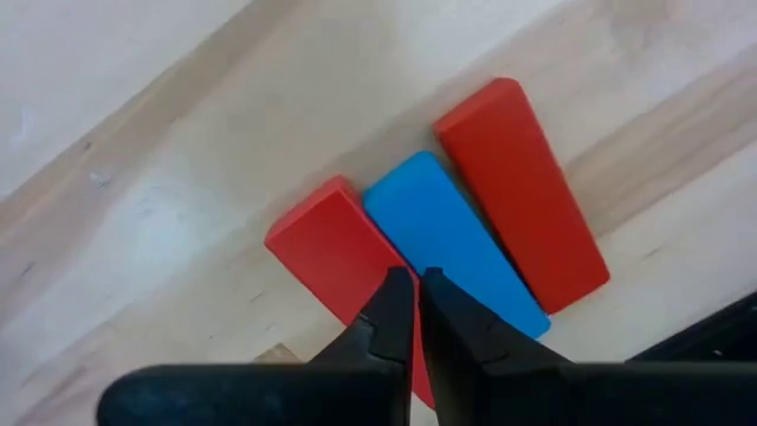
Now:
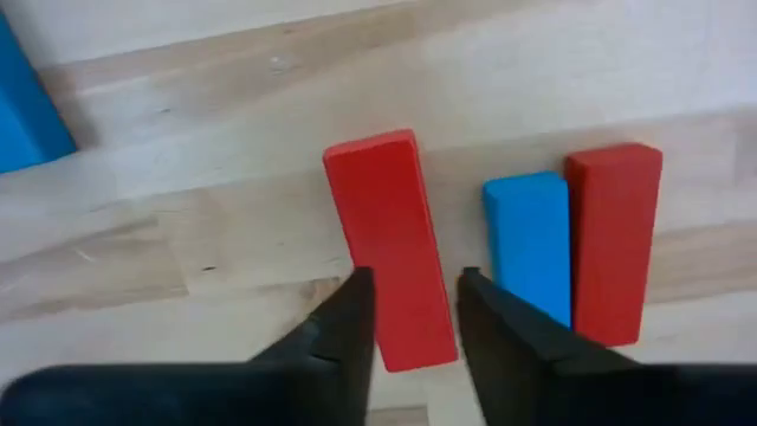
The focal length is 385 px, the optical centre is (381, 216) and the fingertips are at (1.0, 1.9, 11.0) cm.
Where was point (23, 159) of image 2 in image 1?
out of view
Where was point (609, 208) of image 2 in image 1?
[495, 162]
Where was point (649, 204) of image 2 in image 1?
[535, 138]
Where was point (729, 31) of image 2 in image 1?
out of view
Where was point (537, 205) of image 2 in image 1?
[421, 192]
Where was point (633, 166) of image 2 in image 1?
[491, 108]
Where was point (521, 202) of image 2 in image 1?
[403, 197]
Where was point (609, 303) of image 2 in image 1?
[556, 256]
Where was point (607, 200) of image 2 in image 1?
[487, 155]
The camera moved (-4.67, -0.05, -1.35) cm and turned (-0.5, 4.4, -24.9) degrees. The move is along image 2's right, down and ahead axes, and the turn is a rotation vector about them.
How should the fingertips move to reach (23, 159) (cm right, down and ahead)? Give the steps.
Same point in image 1: out of view, so can't triangulate
Depth by eye ≈ 11.7 cm
Right of the camera ≈ -11.1 cm
Down from the camera ≈ -1.8 cm
Offset = (right, down, depth) - fingertips = (-11.1, -1.8, 11.7) - (1.0, 1.9, 11.0) = (-12.1, -3.7, 0.7) cm
Between the fingers? no
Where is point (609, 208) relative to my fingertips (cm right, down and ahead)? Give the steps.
Same point in image 1: (495, 162)
Lens distortion: small
With the camera's turn undone = (495, 162) rotated by (0.5, -4.4, 24.9) degrees = (477, 206)
Shift in x = 477 - 609 = -132 px
Pixels from centre = 477 - 381 = 96 px
Depth = (focal length · move right - pixels from centre · move ahead) / shift = (385 · (-4.67) - 96 · (-1.35)) / (-132) = (-1797.95 - (-129.6)) / (-132) = -1668.35 / (-132) = 12.6 cm
Right of the camera = (x - centre x) · depth / focal length = (609 - 381) · 12.6 / 385 = 7.5 cm
Down from the camera = (y - centre y) · depth / focal length = (208 - 216) · 12.6 / 385 = -0.3 cm
Offset = (right, down, depth) - fingertips = (7.5, -0.3, 12.6) - (1.0, 1.9, 11.0) = (6.5, -2.2, 1.6) cm
Between the fingers? no
